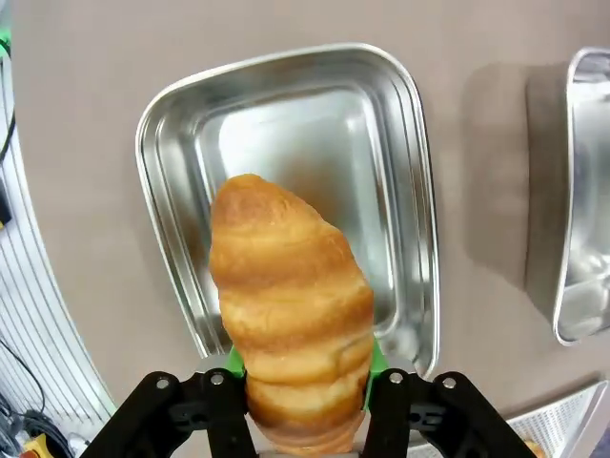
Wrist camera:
Q: For this photo, is the spot at (315, 249) or the spot at (132, 326) closer to the camera?
A: the spot at (315, 249)
Q: What's the distance from my viewpoint to the spot at (145, 148), in inches? Roughly is fine.
A: 6 inches
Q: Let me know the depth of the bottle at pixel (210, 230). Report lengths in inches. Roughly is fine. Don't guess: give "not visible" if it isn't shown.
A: not visible
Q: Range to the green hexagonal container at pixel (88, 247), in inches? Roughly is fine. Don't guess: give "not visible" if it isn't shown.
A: not visible
Q: Point to a steel container. Don't guess: give "not visible" if it isn't shown.
A: (287, 114)
